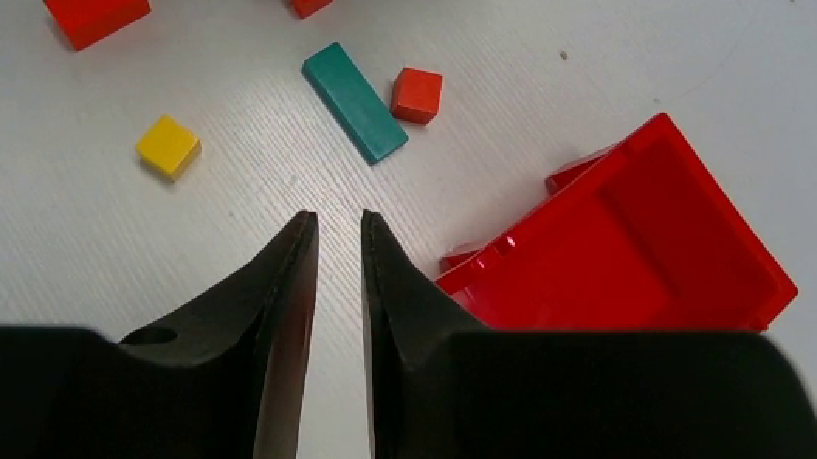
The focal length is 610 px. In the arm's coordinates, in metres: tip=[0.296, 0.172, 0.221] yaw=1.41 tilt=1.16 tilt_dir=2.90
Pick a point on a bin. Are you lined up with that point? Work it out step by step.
Bin: pixel (644, 228)
Spot straight below the gripper: (285, 282)
Gap right in the image ~ 0.218 m
Gap up in the image ~ 0.035 m
Image right, in the arm's axes = (cos(yaw), sin(yaw)) = (cos(1.41), sin(1.41)) = (0.160, 0.987)
Image up, in the arm's axes = (-sin(yaw), cos(yaw)) = (-0.987, 0.160)
Move = gap right * image right + gap up * image up = 0.218 * (0.160, 0.987) + 0.035 * (-0.987, 0.160) = (0.000, 0.221) m
New position = tip + move = (0.296, 0.172) + (0.000, 0.221) = (0.296, 0.393) m
Distance to move = sqrt(0.000**2 + 0.221**2) = 0.221 m
Lined up (within 0.02 m)? 0.221 >= 0.02, so no
